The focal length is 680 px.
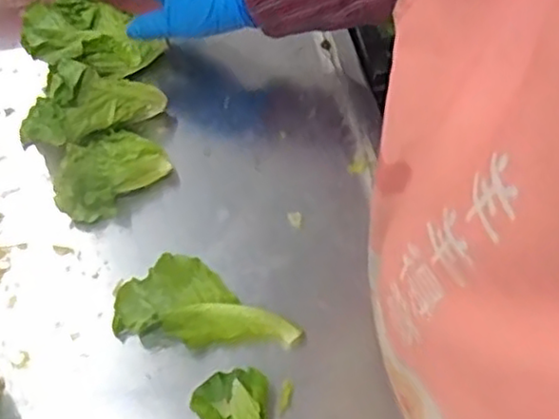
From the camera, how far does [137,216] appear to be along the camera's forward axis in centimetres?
56.5

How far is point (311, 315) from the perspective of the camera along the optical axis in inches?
20.96

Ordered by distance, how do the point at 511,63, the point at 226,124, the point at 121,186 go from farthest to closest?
the point at 226,124
the point at 121,186
the point at 511,63

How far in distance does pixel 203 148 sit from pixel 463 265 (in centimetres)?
39.6

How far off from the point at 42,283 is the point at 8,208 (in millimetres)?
77

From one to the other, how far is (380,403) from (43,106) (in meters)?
0.36

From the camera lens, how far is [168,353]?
52.0 cm

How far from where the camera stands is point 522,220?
0.21 meters

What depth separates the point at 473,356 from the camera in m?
0.26

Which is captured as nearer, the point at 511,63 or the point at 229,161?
the point at 511,63

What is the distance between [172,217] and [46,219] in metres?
0.11

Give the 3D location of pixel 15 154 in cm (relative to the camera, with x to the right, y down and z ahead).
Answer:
(-23.8, -4.9, 58.4)

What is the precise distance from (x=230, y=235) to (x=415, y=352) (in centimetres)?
27.5

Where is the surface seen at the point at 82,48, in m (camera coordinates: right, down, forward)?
(-0.179, -0.145, 0.582)

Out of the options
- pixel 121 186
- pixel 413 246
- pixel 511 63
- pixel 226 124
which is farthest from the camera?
pixel 226 124

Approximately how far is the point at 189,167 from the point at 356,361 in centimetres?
20.7

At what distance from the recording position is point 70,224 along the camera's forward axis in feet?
1.83

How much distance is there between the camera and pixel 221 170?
1.935 feet

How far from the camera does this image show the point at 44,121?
22.12 inches

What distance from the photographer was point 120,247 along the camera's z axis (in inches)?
21.57

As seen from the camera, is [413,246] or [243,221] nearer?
[413,246]

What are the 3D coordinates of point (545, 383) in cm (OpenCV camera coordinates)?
(7.9, 5.1, 22.9)
